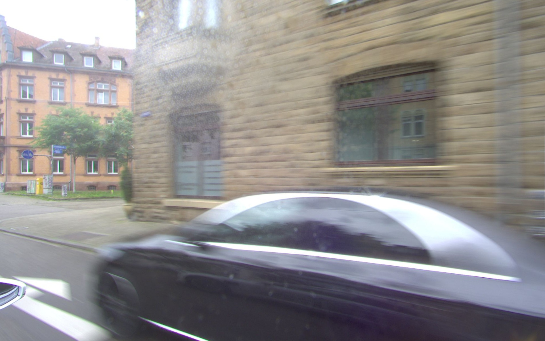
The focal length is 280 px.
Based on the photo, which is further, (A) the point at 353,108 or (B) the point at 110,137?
(B) the point at 110,137

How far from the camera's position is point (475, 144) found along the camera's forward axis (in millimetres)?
4894

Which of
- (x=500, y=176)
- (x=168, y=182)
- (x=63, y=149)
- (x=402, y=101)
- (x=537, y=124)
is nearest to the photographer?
(x=537, y=124)

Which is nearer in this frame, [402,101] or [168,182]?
[402,101]

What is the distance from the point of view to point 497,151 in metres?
4.74

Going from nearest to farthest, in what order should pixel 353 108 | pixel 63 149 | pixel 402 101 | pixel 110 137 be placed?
pixel 402 101
pixel 353 108
pixel 63 149
pixel 110 137

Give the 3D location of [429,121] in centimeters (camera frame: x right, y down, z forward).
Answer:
(515, -172, 917)

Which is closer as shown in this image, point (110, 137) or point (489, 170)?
point (489, 170)

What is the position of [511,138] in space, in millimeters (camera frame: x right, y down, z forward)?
(3929, -590, 4578)

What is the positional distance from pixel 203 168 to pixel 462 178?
21.2ft

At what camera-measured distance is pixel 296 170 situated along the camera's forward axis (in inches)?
257

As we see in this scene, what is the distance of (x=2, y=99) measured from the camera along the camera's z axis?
30530mm

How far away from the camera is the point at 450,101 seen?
5.08 metres

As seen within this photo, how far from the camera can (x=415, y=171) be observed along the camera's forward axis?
17.4 feet

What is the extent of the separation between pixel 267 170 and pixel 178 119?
3892mm

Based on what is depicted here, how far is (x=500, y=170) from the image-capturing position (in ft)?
15.5

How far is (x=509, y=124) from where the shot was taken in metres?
4.61

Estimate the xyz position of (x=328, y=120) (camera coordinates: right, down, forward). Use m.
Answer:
(1.23, -1.17, 6.18)

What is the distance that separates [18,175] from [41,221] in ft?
86.6

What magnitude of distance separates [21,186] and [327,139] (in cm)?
3544

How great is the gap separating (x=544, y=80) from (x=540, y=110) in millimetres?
460

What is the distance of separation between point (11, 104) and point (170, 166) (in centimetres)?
3167

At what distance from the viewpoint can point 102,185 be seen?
30.7 metres
